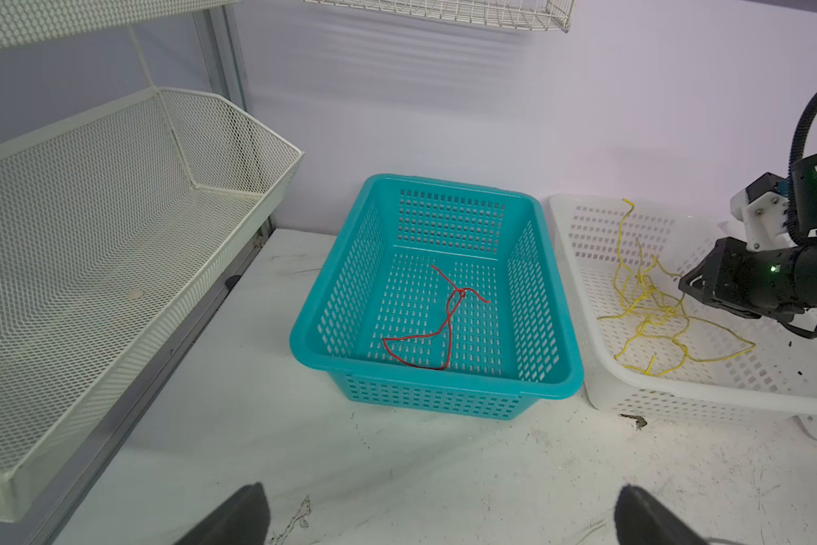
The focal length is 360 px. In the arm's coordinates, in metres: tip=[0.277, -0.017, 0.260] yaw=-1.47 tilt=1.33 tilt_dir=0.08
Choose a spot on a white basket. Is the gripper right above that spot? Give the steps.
White basket: at (109, 211)
Spot straight below the gripper: below the picture
Error right in the picture ≈ -0.281 m
Error up in the picture ≈ 0.245 m
Picture right, in the arm's axes = (cos(yaw), sin(yaw)) = (cos(-1.47), sin(-1.47)) = (0.101, -0.995)
Picture up, in the arm's axes = (-sin(yaw), cos(yaw)) = (0.995, 0.101)
Move = error right × picture right + error up × picture up = -0.281 × (0.101, -0.995) + 0.245 × (0.995, 0.101) = (0.215, 0.304) m
Goal = tip + move = (0.277, -0.017) + (0.215, 0.304) = (0.492, 0.287) m
Length of the move = √(0.215² + 0.304²) = 0.372 m
Lined up (within 0.02 m)? 0.372 ≥ 0.02, so no
